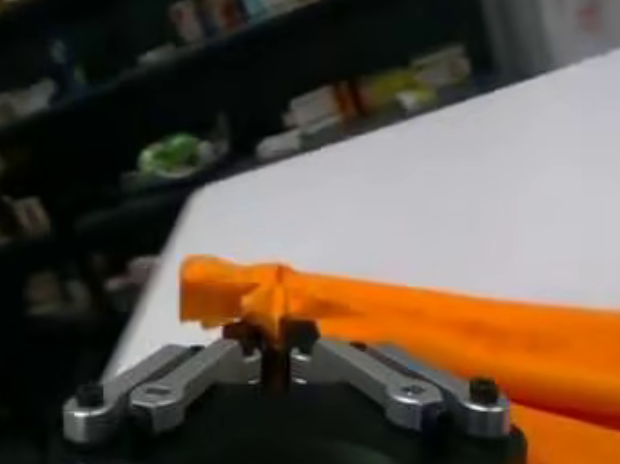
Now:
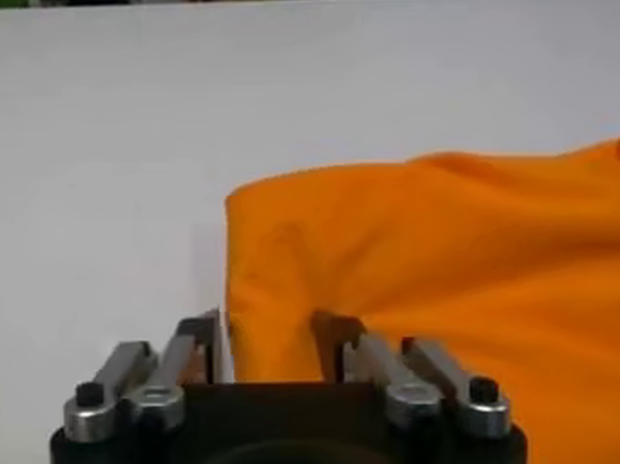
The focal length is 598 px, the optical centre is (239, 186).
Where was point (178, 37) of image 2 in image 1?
[389, 168]
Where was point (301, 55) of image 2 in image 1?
[523, 155]
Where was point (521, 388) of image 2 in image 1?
out of view
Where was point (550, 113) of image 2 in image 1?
out of view
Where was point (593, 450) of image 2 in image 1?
out of view
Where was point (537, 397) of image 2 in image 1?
out of view
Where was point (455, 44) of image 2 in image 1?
out of view
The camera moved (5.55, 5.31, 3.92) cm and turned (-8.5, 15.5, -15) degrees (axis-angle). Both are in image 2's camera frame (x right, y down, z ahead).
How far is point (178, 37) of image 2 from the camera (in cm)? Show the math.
In image 1: (389, 168)
Lens distortion: small
Without the rotation = (389, 168) rotated by (8.5, -15.5, 15) degrees = (238, 99)
Parallax in y = 99 − 37 = 62 px
Pixels from centre = 99 − 186 = -87 px
Depth = (focal length × move down − pixels from centre × move ahead) ÷ parallax = (598 × 5.31 − (-87) × 3.92) ÷ 62 = (3175.38 − (-341.04)) ÷ 62 = 3516.42 ÷ 62 = 56.7 cm
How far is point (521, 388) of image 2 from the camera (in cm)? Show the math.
In image 1: out of view, so can't triangulate
Estimated depth ≈ 23.8 cm
